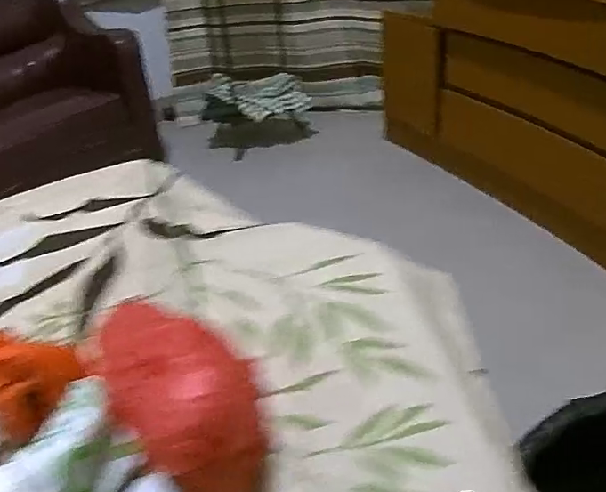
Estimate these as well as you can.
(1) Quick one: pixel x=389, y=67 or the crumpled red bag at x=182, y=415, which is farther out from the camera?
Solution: Pixel x=389, y=67
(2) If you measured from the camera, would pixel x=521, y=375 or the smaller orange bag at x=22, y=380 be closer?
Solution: The smaller orange bag at x=22, y=380
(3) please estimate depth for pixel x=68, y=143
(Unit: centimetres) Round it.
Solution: Approximately 164 centimetres
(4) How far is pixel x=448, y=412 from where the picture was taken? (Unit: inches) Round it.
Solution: Approximately 7 inches
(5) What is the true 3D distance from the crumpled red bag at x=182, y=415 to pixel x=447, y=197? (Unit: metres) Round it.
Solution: Approximately 1.53 metres
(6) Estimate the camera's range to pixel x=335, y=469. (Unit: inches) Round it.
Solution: Approximately 7 inches
